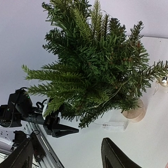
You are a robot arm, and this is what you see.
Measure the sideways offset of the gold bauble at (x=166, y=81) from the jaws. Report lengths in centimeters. Right: 31.4cm.
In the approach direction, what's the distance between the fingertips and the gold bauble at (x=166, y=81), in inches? 7.9in.
